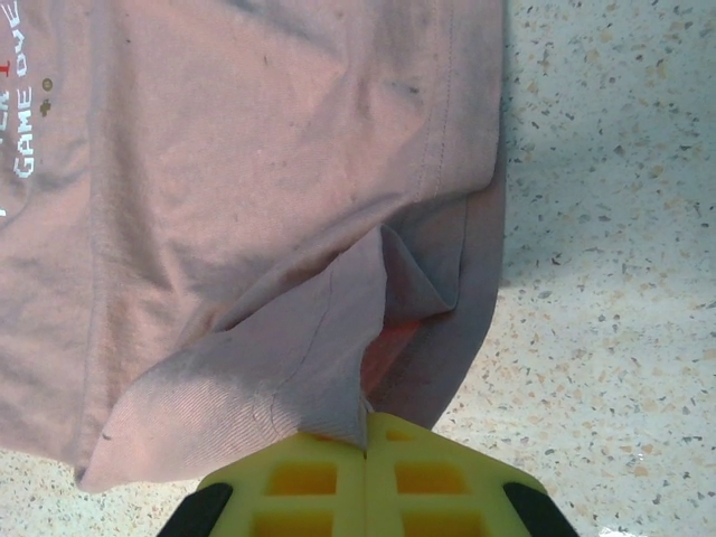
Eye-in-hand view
1. depth of the hem at (336, 380)
Approximately 0.088m
2. Less than 0.55m from the camera: is that where the shirt at (28, 112) is? (Y/N)
Y
3. Tell me the distance from the viewpoint to the point at (689, 241).
Approximately 0.147m
4. Give the range difference of the point at (104, 270) relative to the point at (345, 24).
Approximately 0.034m
5. Say the depth of the point at (339, 246).
Approximately 0.179m
